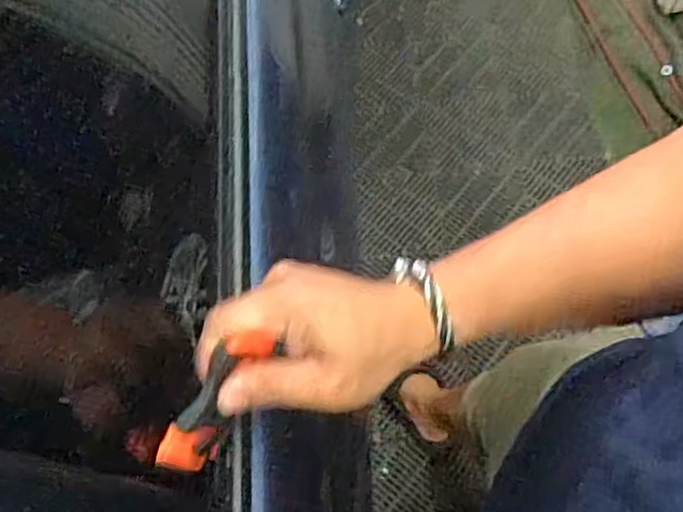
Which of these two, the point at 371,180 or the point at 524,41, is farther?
the point at 524,41

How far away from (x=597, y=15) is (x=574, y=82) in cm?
24.3

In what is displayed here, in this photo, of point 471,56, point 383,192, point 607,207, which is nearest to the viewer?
point 607,207

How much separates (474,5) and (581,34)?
283 mm

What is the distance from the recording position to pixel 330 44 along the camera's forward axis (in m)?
1.74

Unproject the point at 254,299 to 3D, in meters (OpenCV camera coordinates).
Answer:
(-0.047, 0.024, 0.382)

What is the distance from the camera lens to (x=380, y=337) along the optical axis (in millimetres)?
403

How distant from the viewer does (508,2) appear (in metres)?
1.89

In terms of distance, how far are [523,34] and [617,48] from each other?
23.7 cm

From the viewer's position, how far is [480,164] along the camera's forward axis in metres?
1.69

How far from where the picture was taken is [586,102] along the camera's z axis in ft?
5.77

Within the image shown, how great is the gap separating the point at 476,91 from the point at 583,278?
4.682ft

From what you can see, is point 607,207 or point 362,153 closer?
point 607,207

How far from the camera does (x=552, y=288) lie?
42.7 centimetres

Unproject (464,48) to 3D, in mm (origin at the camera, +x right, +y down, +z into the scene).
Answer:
(313, -529, 1834)

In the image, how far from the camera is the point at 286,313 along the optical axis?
15.07 inches

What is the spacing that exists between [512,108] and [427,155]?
25.1 centimetres

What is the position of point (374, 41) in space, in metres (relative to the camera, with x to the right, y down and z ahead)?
(0.082, -0.537, 1.792)

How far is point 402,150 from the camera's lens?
5.571ft

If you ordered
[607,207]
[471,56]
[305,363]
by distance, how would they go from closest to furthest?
[305,363], [607,207], [471,56]

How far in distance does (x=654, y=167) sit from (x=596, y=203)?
0.130 feet

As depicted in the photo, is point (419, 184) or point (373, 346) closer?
point (373, 346)

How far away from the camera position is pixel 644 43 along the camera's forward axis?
6.058 feet
